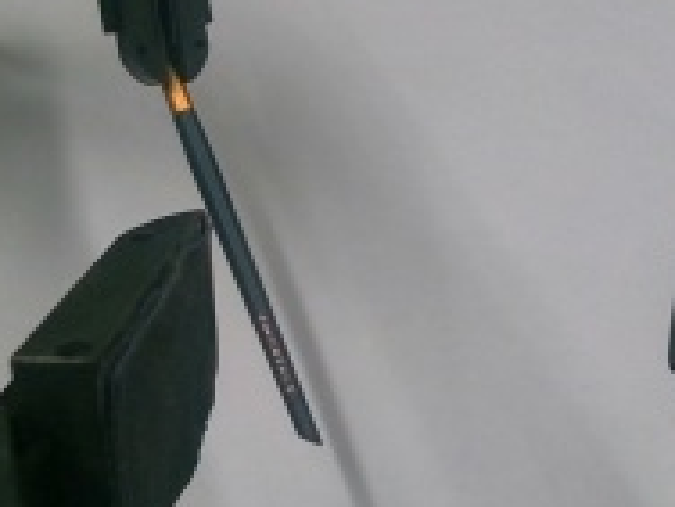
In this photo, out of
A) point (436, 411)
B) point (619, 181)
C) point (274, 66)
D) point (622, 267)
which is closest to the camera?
point (436, 411)

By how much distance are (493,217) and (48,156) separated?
0.688ft

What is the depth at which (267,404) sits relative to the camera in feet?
0.89

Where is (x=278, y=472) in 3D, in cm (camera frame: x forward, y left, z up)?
(25.3, 1.8, -6.9)

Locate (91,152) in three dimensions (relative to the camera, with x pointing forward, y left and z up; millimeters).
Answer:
(375, 116, 48)

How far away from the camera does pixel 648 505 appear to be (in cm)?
24.3

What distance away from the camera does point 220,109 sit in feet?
1.32

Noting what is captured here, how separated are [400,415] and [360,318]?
4.6 centimetres

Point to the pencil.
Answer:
(238, 267)

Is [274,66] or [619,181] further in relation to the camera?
[274,66]

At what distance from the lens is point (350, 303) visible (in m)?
0.30

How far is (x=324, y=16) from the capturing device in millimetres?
480

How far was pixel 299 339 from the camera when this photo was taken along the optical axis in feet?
0.96

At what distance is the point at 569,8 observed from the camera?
0.49 metres

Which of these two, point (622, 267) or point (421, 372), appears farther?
point (622, 267)

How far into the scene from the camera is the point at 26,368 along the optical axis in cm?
6.8

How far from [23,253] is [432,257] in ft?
0.55

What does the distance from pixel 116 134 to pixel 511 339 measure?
0.22 metres
